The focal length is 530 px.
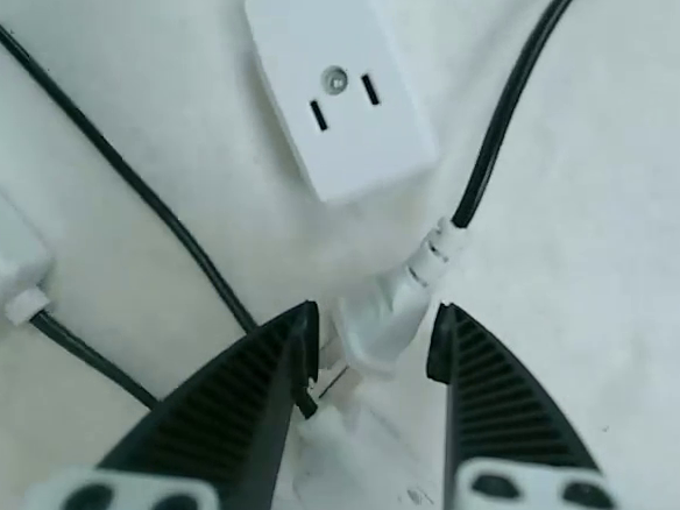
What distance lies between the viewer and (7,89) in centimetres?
14.2

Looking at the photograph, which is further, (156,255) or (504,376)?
(156,255)

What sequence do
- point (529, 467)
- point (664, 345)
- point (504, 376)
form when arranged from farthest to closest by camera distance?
point (664, 345) → point (504, 376) → point (529, 467)

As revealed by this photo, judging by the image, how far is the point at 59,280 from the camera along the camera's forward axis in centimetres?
15.5

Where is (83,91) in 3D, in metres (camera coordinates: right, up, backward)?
(-0.067, 0.043, -0.138)

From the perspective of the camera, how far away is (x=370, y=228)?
135 millimetres

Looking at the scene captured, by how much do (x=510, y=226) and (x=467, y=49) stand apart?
42mm

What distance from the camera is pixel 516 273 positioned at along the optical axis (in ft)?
0.429

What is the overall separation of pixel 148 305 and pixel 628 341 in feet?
0.418

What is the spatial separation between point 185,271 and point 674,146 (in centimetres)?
12.4

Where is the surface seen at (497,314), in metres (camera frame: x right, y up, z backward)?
(0.040, -0.015, -0.134)

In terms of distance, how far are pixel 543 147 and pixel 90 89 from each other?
11.4 cm

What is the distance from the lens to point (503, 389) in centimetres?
9.9

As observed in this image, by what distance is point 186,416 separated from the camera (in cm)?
9.3

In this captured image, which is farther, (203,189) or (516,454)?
(203,189)

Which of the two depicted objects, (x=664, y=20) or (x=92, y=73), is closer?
(x=664, y=20)

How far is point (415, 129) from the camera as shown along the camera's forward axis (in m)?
0.111

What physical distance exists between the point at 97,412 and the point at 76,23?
0.113 metres

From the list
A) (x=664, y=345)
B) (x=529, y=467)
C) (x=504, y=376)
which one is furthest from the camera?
(x=664, y=345)

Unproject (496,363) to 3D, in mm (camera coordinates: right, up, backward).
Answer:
(31, -22, -106)

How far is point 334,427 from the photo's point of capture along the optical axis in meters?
0.150

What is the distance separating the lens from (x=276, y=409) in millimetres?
106

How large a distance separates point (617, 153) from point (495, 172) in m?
0.027
